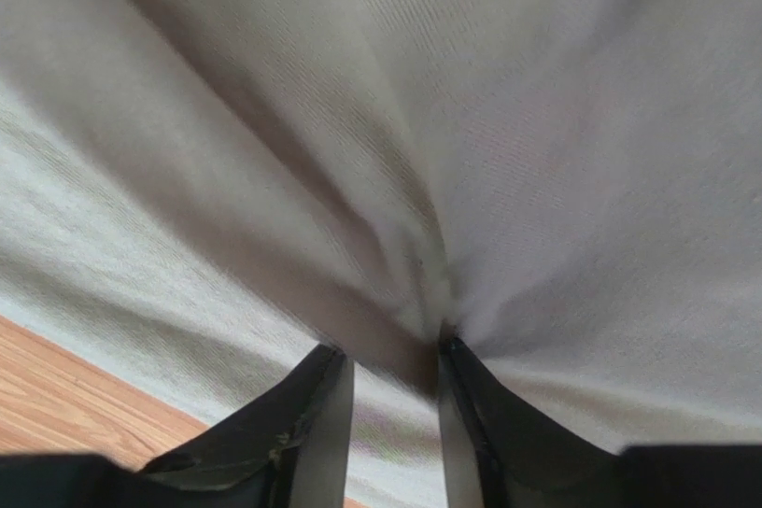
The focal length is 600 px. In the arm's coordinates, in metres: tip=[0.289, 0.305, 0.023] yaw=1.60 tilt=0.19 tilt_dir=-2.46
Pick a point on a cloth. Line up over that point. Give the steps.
Cloth: pixel (618, 153)
Going straight down, the gripper lands at: (390, 343)
Gap right in the picture ≈ 0.043 m
Gap up in the picture ≈ 0.055 m
Picture right, in the arm's axes = (cos(yaw), sin(yaw)) = (cos(1.60), sin(1.60)) = (-0.029, 1.000)
Picture up, in the arm's axes = (-sin(yaw), cos(yaw)) = (-1.000, -0.029)
Move = gap right · picture right + gap up · picture up = 0.043 · (-0.029, 1.000) + 0.055 · (-1.000, -0.029) = (-0.056, 0.041) m
Target = tip + move = (0.289, 0.305) + (-0.056, 0.041) = (0.233, 0.346) m
Length of the move = √((-0.056)² + 0.041²) = 0.069 m
Already lined up (within 0.02 m)? 0.069 ≥ 0.02, so no
